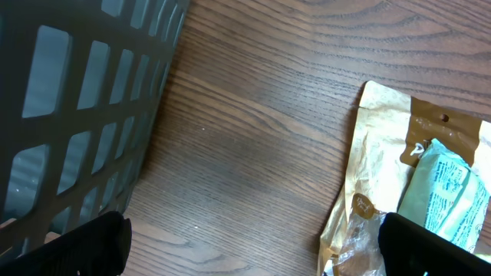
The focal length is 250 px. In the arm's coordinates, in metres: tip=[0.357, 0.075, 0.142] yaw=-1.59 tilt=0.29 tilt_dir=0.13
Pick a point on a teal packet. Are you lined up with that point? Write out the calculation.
Teal packet: pixel (446, 199)
Going straight down, the gripper lands at: (252, 148)
Error right in the picture ≈ 0.154 m
Error up in the picture ≈ -0.028 m
Picture right, in the arm's axes = (cos(yaw), sin(yaw)) = (cos(-1.59), sin(-1.59)) = (-0.019, -1.000)
Picture up, in the arm's axes = (-sin(yaw), cos(yaw)) = (1.000, -0.019)
Move = error right × picture right + error up × picture up = 0.154 × (-0.019, -1.000) + (-0.028) × (1.000, -0.019) = (-0.031, -0.153) m
Target = tip + move = (0.357, 0.075) + (-0.031, -0.153) = (0.326, -0.078) m
Length of the move = √((-0.031)² + (-0.153)²) = 0.156 m
Lined up (within 0.02 m)? 0.156 ≥ 0.02, so no
